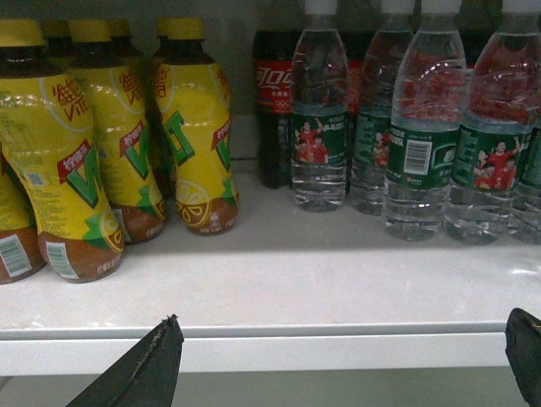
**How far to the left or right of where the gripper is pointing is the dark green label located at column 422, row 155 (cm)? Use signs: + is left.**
-9.9

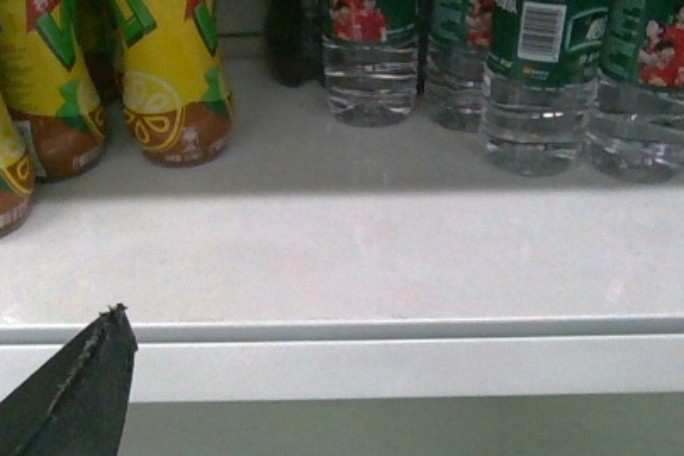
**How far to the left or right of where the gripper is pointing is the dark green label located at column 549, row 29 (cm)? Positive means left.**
-9.9

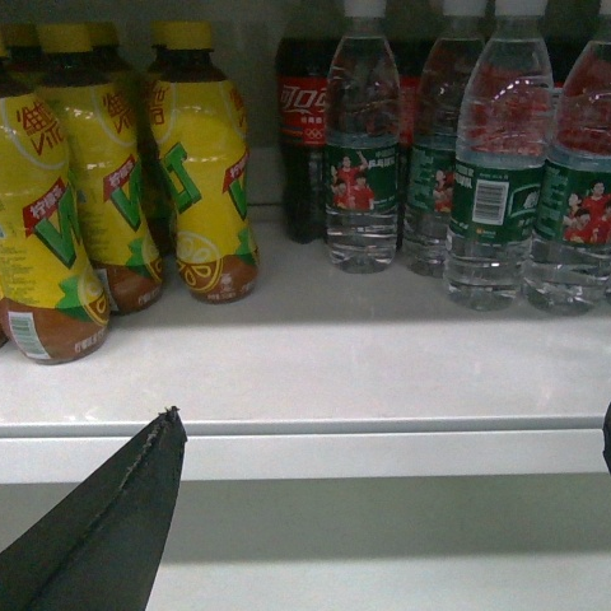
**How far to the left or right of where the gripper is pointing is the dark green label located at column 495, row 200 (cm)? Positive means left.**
-9.9

